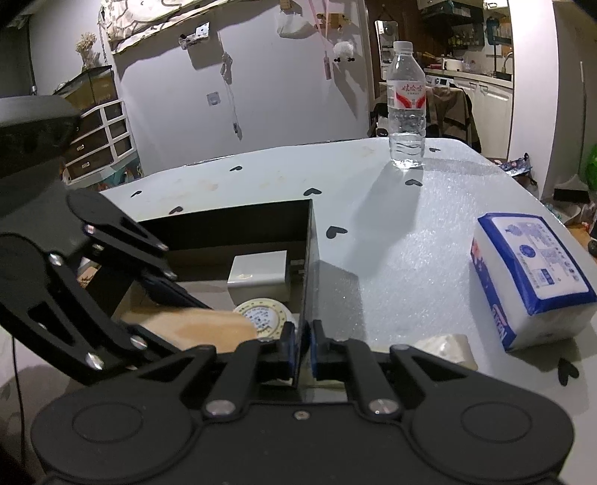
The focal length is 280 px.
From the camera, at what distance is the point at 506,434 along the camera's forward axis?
3.7cm

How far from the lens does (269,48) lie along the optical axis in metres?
0.894

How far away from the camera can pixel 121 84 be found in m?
0.925

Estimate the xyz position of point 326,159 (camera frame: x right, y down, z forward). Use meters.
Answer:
(0.042, -0.192, 0.515)

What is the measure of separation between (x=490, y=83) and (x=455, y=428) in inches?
89.00

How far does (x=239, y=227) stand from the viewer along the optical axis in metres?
0.268

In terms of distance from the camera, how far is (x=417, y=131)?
0.406 metres

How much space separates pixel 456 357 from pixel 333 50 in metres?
1.156

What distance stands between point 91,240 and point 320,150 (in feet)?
1.699

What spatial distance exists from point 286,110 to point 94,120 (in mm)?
869

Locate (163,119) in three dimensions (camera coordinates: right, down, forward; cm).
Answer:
(-66.3, -65.8, 107.1)

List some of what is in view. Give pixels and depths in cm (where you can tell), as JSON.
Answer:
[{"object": "clear water bottle", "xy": [405, 108]}, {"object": "small pale wad", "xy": [449, 347], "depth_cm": 17.1}, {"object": "blue-and-white tissue pack", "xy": [530, 275], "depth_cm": 15.3}, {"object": "white table", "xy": [391, 231], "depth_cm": 30.8}]

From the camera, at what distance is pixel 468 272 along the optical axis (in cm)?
24.0

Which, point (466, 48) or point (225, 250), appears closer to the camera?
point (225, 250)

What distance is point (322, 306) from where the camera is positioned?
0.237 metres

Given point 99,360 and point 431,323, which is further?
point 431,323

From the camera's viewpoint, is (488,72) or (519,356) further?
(488,72)

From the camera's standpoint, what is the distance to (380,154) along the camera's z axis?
510mm
